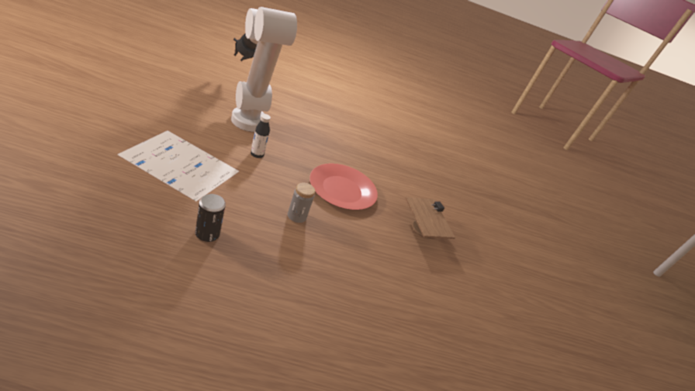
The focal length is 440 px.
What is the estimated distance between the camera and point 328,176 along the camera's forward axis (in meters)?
1.576

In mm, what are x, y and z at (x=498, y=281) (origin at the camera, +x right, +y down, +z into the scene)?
(493, 280, 1431)

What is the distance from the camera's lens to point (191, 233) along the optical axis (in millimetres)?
1185

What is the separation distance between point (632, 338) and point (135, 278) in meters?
1.499

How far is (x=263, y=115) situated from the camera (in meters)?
1.460

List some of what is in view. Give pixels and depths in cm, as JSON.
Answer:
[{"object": "plate", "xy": [344, 186], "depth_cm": 156.0}, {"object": "bottle", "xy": [261, 137], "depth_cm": 148.4}, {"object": "can", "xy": [209, 217], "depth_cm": 112.0}, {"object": "jar", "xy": [301, 202], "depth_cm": 129.1}]

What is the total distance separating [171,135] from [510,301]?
4.057 feet

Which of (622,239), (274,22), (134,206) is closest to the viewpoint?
(134,206)

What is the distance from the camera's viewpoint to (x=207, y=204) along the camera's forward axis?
1115 millimetres

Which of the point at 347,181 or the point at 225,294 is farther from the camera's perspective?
the point at 347,181

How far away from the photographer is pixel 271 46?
55.59 inches

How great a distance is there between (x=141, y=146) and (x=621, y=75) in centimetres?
229.5

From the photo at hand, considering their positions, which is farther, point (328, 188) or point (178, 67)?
point (178, 67)

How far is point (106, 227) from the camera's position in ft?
3.659

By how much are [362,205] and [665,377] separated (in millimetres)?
1062

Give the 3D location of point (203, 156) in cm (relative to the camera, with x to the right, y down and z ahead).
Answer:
(-47.7, -13.0, 145.2)

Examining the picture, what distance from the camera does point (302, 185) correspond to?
1.302 meters

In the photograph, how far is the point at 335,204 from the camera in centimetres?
144.0
